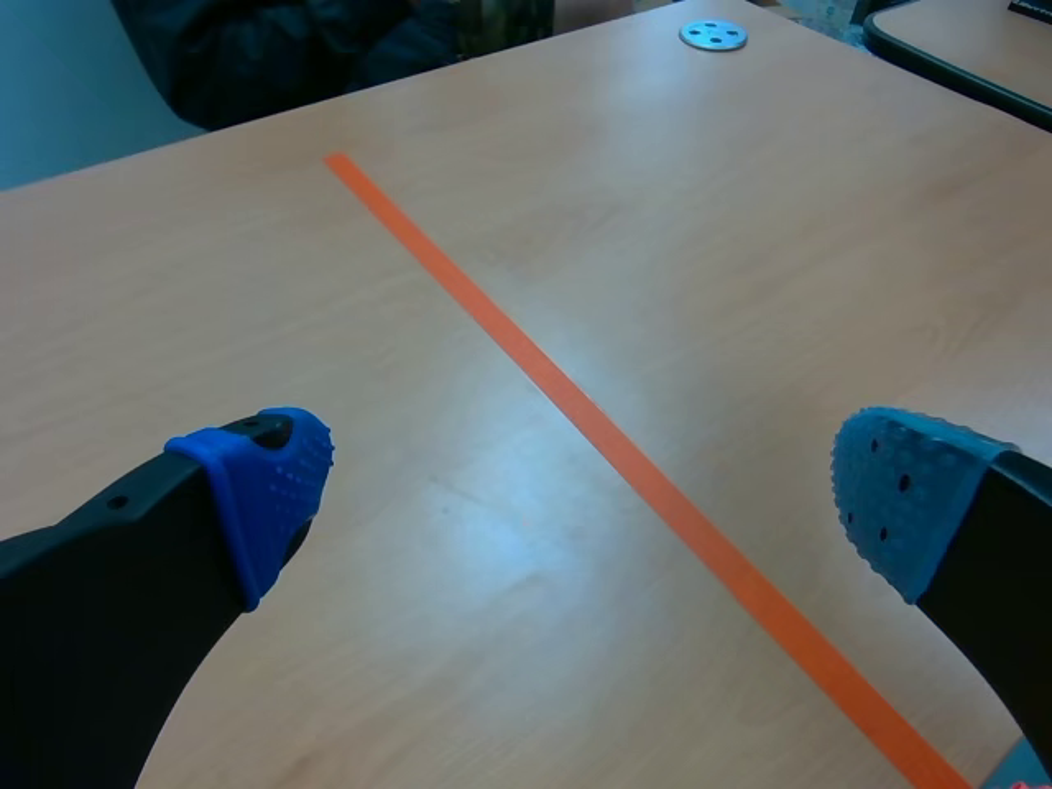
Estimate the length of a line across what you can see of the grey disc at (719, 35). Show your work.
Real size ~ 7.9 cm
Edges: (679, 35), (747, 35)
Size in the image = 747 - 679 = 68 px
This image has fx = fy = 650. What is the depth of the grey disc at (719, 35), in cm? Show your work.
Depth = focal length * real size / size in the image = 650 * 7.9 / 68 = 75.5 cm
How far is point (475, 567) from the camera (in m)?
0.32
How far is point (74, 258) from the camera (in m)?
0.45
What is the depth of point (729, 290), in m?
0.46
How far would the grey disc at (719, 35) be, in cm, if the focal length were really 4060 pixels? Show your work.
Depth = focal length * real size / size in the image = 4060 * 7.9 / 68 = 471.7 cm
